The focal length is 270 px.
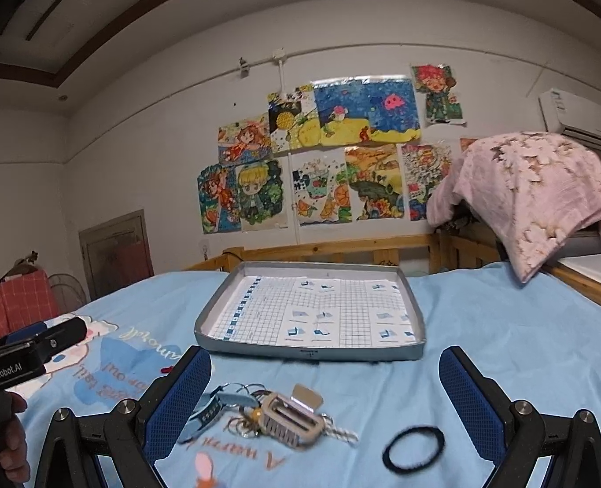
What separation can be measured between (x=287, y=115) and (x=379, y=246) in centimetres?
81.3

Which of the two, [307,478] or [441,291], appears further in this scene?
[441,291]

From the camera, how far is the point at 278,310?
1.547 feet

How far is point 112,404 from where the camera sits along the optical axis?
9.07 inches

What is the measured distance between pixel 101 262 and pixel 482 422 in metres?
2.410

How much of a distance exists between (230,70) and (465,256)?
1584 mm

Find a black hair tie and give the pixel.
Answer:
(413, 449)

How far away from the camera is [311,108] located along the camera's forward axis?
49.95 inches

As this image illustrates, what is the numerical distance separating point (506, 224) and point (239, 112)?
53.74 inches

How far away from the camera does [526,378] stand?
0.586ft

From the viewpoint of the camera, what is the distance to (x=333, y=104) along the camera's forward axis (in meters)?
1.243

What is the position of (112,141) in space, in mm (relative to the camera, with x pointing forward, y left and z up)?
(1601, 1450, 820)

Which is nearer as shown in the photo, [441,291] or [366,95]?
[441,291]

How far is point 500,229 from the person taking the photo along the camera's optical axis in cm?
50.1

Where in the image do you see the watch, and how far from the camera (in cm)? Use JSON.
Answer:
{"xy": [208, 409], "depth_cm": 23.9}

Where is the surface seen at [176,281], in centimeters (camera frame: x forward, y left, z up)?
(59.8, 29.9, -8.4)

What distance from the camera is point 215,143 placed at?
55.47 inches

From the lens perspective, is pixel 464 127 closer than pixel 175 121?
Yes

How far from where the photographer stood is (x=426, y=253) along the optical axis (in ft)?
3.964
